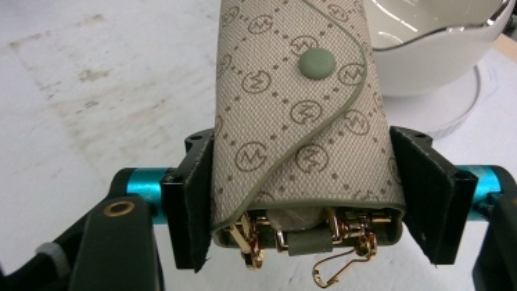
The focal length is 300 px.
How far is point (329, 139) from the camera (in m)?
0.087
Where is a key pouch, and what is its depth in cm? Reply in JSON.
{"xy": [300, 117], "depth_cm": 8.9}
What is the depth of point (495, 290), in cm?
6.8
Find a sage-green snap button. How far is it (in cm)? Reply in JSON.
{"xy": [316, 63], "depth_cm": 9.1}
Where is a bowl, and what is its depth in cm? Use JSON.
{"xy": [431, 49], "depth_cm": 16.2}
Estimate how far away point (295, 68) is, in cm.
9.3
